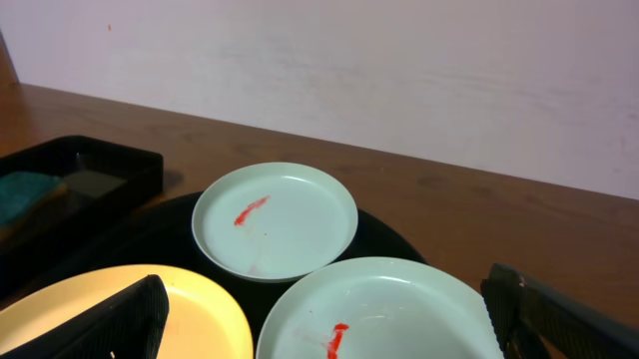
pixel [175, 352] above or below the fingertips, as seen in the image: below
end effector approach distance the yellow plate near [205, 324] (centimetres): 11.8
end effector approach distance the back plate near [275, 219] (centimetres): 25.5
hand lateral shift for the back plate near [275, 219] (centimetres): 5.1 left
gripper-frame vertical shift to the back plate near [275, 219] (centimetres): 13.2 down
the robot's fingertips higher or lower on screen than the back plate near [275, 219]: lower
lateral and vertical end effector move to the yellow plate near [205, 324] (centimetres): 9.2 left / 14.8 down
